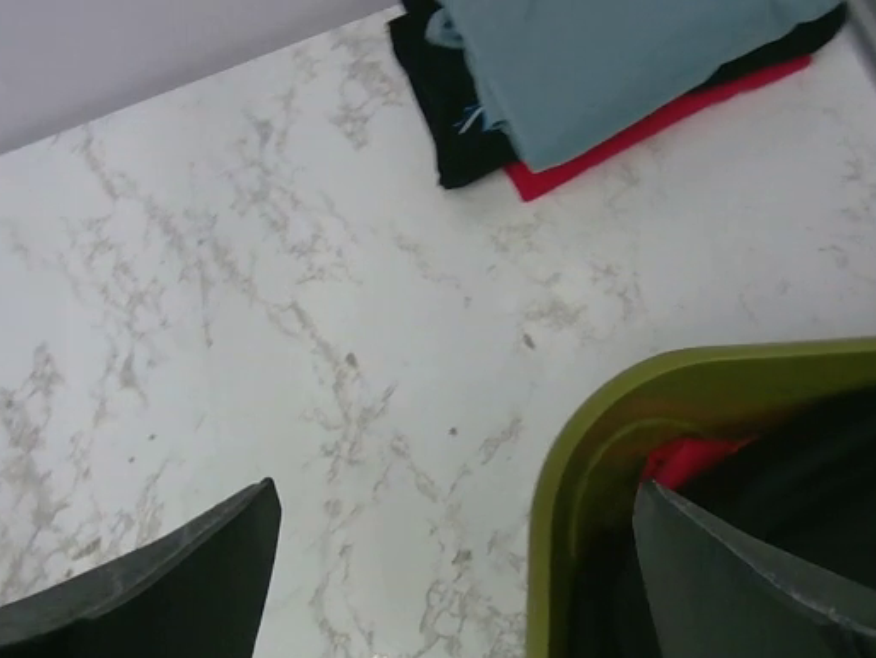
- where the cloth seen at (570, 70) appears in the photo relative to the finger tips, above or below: above
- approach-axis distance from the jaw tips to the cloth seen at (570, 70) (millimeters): 354
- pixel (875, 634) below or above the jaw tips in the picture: below
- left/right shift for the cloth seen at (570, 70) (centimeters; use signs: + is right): 7
